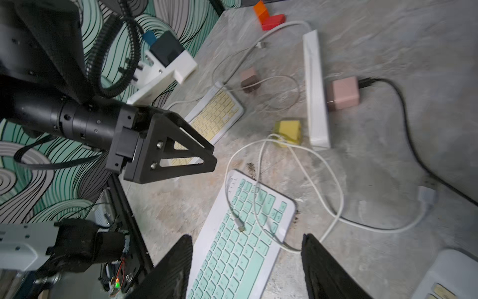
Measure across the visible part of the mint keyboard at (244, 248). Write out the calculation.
True size ≈ 11.5 cm
Edge pixels: (213, 235), (274, 260)
Apparent size = √((274 − 213)² + (260 − 235)²) = 66 px
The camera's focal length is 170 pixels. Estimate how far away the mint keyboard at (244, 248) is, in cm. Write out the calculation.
Distance = focal length × true size ÷ apparent size = 170 × 11.5 ÷ 66 = 29.6 cm
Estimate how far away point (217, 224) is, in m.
0.316
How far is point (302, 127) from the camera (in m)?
0.298
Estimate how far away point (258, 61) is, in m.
0.420
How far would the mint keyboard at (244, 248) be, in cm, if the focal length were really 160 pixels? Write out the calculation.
Distance = focal length × true size ÷ apparent size = 160 × 11.5 ÷ 66 = 27.9 cm
